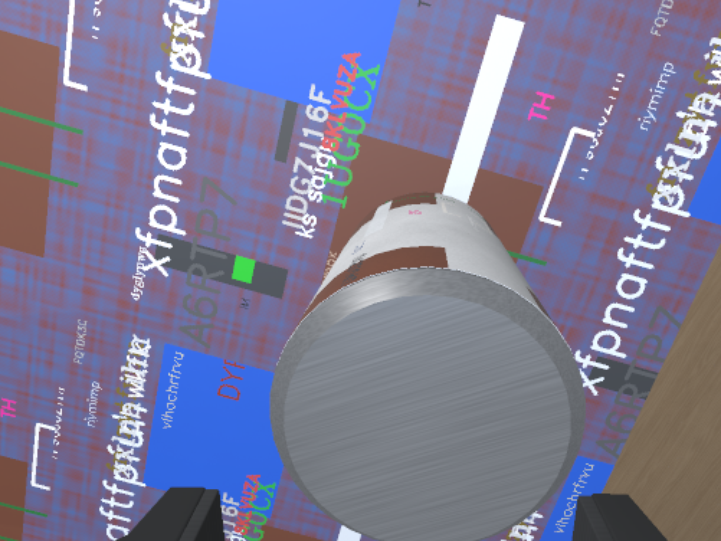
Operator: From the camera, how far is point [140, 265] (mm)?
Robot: Approx. 238mm.
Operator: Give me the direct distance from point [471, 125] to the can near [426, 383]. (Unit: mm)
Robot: Approx. 132mm.
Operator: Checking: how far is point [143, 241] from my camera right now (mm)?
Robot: Approx. 235mm.
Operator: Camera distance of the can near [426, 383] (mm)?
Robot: Approx. 105mm.
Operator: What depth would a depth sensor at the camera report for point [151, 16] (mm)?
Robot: Approx. 211mm.
